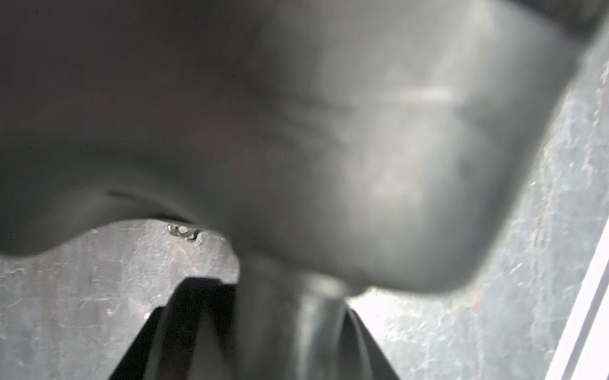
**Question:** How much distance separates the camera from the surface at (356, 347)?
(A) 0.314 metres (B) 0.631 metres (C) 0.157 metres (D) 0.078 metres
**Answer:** D

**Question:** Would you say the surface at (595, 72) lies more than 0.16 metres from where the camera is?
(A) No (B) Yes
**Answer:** B

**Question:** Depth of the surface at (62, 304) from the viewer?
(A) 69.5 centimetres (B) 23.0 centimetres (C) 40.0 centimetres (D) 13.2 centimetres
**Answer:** B

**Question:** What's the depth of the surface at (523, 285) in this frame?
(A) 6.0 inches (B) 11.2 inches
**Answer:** B

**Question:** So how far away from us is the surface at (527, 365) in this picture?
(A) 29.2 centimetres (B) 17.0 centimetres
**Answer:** A

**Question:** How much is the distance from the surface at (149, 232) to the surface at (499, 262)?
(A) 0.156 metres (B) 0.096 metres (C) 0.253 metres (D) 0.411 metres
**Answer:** C

